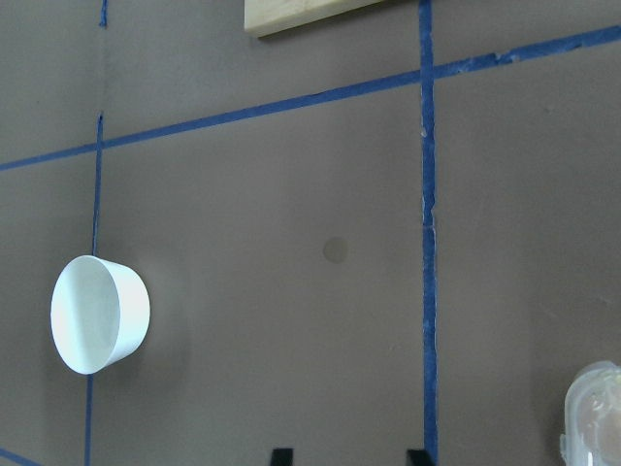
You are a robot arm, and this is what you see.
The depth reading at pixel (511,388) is 0.298 m.
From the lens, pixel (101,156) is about 0.539 m away.
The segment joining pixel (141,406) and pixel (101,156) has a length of 0.292 m.
